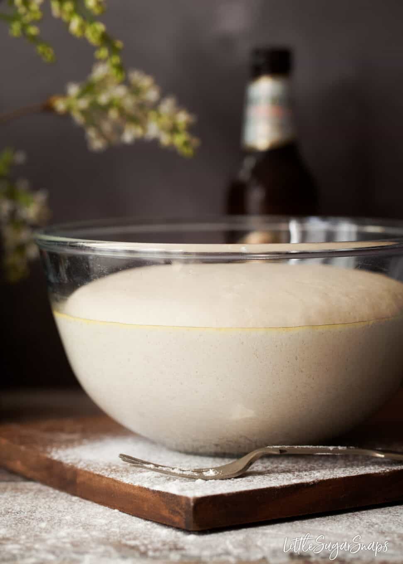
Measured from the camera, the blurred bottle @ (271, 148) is 88.5 centimeters away.
